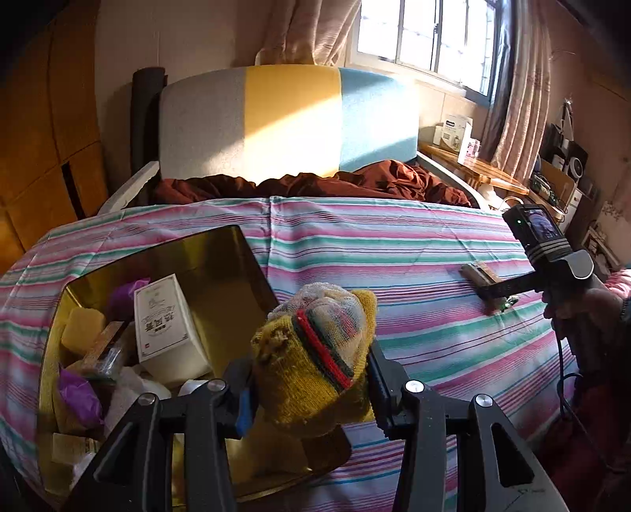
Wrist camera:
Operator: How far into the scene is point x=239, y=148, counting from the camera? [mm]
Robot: 815
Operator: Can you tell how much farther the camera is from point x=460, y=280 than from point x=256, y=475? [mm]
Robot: 186
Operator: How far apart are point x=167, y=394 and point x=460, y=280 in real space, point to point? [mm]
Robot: 390
